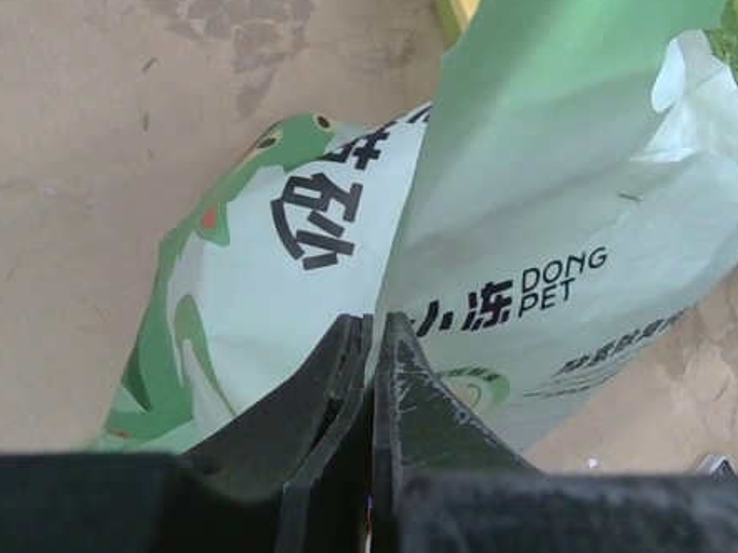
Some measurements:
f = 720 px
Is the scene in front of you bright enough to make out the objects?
Yes, the scene is well lit and the objects are easy to make out.
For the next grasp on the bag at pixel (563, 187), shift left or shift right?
Relative to the end effector, the bag at pixel (563, 187) falls on the right.
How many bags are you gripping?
One
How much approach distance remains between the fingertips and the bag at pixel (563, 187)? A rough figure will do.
Ignoring sideways offset, the bag at pixel (563, 187) is ahead of the fingertips along the tool axis by 0.04 m.
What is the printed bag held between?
Your dark gripper fingers
